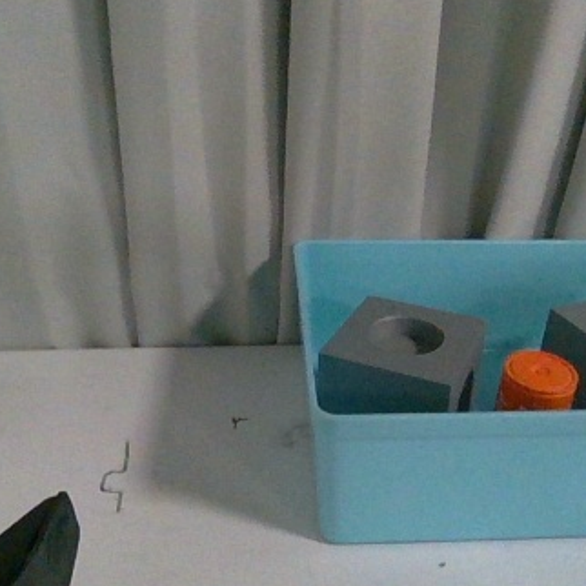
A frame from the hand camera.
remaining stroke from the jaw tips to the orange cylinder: 0.300 m
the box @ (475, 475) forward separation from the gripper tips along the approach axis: 0.238 m
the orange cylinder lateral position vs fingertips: 0.145 m right
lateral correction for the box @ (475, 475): right
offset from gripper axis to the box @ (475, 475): 0.095 m right, 0.193 m down
